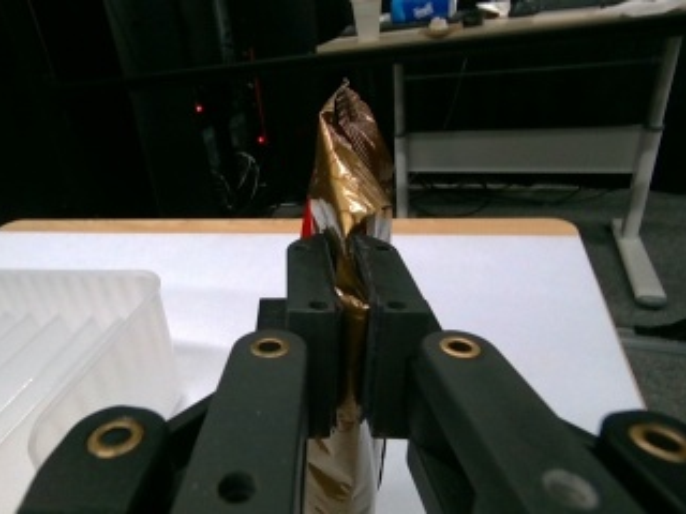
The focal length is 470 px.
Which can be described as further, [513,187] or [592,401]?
[513,187]

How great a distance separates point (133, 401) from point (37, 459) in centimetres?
6.7

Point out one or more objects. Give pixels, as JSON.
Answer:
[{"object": "snack packet", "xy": [350, 161]}]

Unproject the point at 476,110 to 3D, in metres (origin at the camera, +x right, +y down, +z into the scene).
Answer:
(0.512, -0.568, 1.855)

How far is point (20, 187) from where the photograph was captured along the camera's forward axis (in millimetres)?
1367

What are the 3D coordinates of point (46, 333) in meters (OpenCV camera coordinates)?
(-0.201, 0.052, 0.297)

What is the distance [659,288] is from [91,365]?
1534 millimetres

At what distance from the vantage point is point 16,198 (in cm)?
135.3

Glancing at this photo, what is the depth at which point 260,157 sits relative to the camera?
2033 mm

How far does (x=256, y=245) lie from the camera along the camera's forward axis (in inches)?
19.46

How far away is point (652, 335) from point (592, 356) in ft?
3.794

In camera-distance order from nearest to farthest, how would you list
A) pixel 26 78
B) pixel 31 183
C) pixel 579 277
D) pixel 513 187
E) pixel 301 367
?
pixel 301 367, pixel 579 277, pixel 26 78, pixel 31 183, pixel 513 187

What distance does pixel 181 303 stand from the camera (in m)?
0.412

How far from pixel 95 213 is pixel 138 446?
170.3 centimetres

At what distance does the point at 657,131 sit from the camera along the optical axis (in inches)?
57.94

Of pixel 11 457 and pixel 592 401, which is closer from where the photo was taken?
pixel 11 457

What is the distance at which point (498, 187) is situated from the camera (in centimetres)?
207.5

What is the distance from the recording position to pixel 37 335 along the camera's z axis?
295 millimetres
